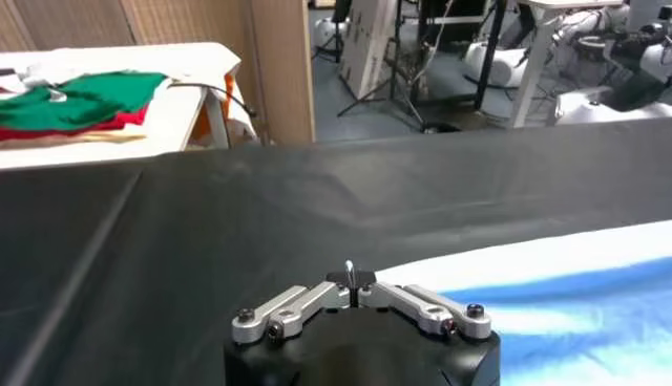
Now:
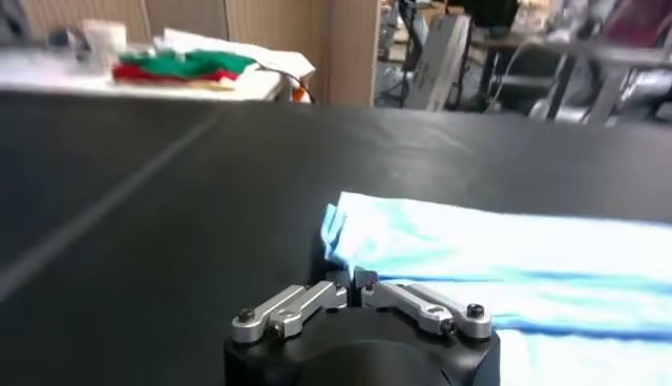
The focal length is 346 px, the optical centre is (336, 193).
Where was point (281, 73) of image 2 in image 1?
[202, 87]
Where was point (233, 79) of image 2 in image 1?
[140, 121]
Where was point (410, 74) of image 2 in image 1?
[342, 26]
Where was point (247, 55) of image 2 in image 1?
[153, 69]
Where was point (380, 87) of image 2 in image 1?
[313, 41]
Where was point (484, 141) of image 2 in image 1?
[461, 185]
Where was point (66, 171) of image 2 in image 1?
out of view
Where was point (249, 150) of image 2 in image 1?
[179, 270]
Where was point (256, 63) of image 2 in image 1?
[167, 79]
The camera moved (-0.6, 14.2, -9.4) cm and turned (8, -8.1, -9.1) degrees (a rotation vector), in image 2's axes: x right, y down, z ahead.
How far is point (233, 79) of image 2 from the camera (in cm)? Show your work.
In image 1: (140, 121)
Lens distortion: small
With the camera's turn undone = (140, 121) rotated by (-8, 8.1, 9.1) degrees = (212, 149)
Shift in y = 149 − 79 = 70 px
Pixels from centre = 149 − 193 = -44 px
Depth = (focal length × move down − pixels from centre × move ahead) / shift = (346 × 14.2 − (-44) × (-9.4)) / 70 = (4913.2 − 413.6) / 70 = 4499.6 / 70 = 64.3 cm
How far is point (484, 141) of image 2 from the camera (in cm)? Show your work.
In image 1: (461, 185)
Lens distortion: small
With the camera's turn undone = (461, 185) rotated by (-8, 8.1, 9.1) degrees = (517, 260)
Shift in y = 260 − 141 = 119 px
Pixels from centre = 260 − 193 = 67 px
Depth = (focal length × move down − pixels from centre × move ahead) / shift = (346 × 14.2 − 67 × (-9.4)) / 119 = (4913.2 − (-629.8)) / 119 = 5543 / 119 = 46.6 cm
